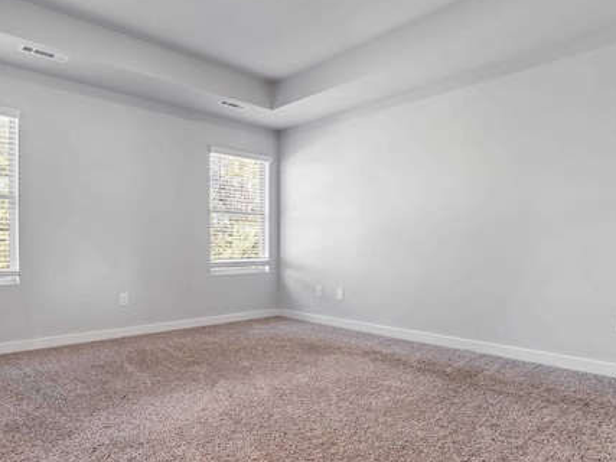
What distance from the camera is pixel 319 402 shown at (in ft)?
7.78

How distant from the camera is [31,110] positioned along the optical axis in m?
3.47

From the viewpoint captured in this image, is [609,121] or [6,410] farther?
[609,121]

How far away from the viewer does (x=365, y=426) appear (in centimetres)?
205

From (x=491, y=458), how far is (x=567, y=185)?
2.28 m

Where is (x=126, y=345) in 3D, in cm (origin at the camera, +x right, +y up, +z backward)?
(-164, -104, -361)

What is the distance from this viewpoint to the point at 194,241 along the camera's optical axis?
4.61 meters

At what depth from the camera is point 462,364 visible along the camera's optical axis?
10.7 feet

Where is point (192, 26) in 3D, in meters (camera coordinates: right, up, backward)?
(-0.93, 1.61, -3.36)

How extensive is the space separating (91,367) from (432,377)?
244 cm

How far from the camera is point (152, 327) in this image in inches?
165

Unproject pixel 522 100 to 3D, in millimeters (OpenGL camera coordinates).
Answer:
(1671, 1013, -3509)

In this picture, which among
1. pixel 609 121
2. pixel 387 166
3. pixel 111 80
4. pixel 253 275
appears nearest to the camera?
pixel 609 121

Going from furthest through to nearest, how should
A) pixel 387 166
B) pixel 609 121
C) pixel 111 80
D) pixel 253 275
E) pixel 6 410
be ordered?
pixel 253 275, pixel 387 166, pixel 111 80, pixel 609 121, pixel 6 410

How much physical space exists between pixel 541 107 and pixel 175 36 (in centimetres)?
297

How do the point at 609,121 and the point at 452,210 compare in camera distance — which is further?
the point at 452,210

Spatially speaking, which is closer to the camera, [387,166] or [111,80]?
[111,80]

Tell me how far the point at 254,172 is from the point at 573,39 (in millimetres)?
3337

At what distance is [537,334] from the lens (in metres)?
3.37

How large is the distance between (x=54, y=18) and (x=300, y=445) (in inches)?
133

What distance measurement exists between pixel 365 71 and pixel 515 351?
2.62m

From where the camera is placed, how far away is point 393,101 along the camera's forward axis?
4.32m

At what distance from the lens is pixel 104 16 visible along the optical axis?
3.18 meters
